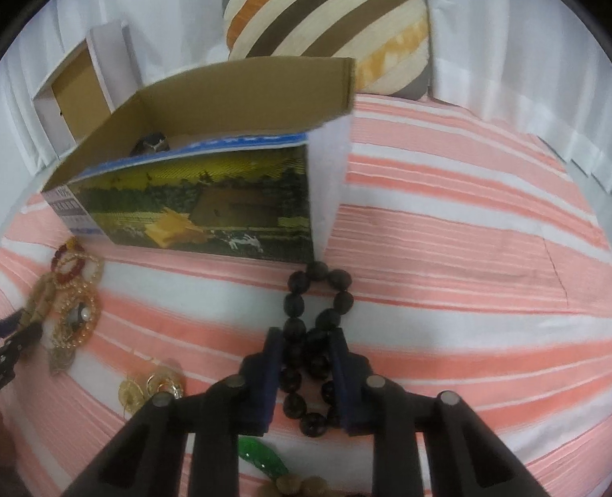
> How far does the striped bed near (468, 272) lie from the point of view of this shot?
140 mm.
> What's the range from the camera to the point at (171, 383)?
104 mm.
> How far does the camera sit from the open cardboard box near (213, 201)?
114 mm.
